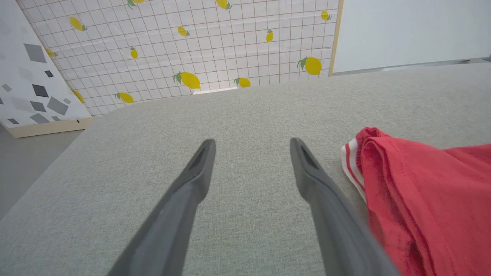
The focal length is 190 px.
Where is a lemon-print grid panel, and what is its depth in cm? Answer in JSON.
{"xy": [210, 45], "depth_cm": 82.0}
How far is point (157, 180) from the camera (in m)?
0.225
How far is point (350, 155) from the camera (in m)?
0.187
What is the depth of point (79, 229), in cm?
18.9
